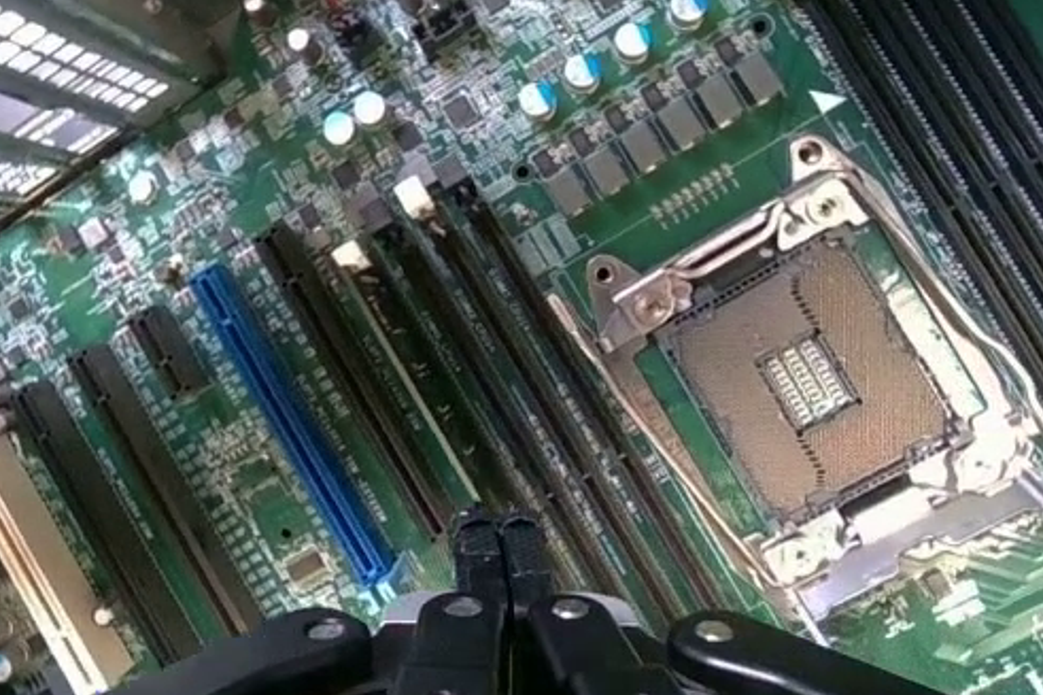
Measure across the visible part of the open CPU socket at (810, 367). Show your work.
Physical size: about 8.7 cm
Opposite edges: (718, 234), (934, 547)
Size in the image = sqrt((934 - 718)^2 + (547 - 234)^2) = 380 px
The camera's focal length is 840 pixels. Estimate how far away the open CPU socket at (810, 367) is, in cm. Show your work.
Depth = focal length * physical size / size in the image = 840 * 8.7 / 380 = 19.2 cm
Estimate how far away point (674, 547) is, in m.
0.203
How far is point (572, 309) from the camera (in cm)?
21.0
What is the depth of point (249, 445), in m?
0.224
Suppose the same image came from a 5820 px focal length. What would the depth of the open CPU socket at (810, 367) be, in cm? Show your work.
Depth = focal length * physical size / size in the image = 5820 * 8.7 / 380 = 133.2 cm
